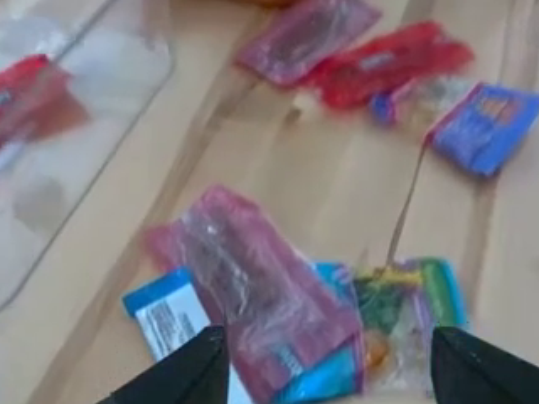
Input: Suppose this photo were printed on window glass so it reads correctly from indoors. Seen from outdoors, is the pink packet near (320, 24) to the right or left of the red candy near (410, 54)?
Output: Right.
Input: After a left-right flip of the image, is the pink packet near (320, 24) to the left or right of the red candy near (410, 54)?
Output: Right.
